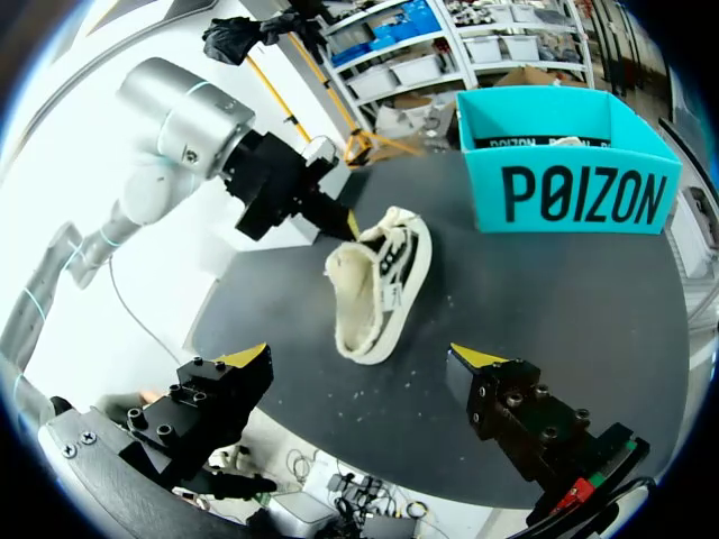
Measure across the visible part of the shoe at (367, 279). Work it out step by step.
Physical size ≈ 13.9 cm
Opposite edges: (325, 262), (413, 299)
Size in the image = √((413 − 325)² + (299 − 262)²) = 95 px
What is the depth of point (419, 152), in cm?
184.1
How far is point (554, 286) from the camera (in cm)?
24.5
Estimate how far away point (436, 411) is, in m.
0.239
